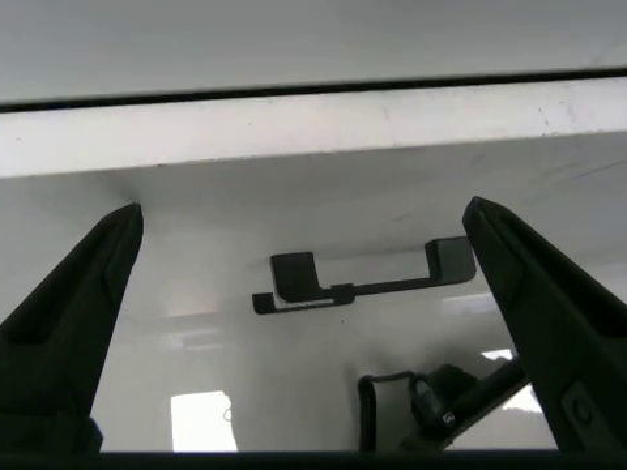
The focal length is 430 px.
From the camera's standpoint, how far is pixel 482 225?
125 mm

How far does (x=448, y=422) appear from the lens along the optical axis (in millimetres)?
423

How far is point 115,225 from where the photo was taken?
4.57 inches

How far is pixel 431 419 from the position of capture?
0.439 metres

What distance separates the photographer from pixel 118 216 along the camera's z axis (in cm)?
11.9

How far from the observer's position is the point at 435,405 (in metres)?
0.448
